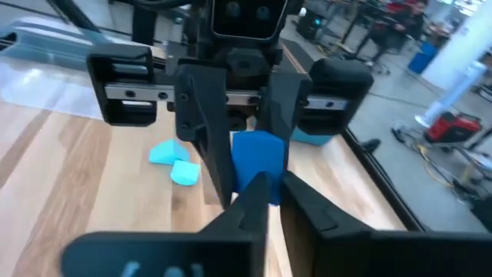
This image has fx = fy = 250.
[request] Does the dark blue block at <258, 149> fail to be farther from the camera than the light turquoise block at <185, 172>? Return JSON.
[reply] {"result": "yes"}
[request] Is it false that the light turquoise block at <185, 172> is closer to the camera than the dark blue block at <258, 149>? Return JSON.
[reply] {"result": "yes"}
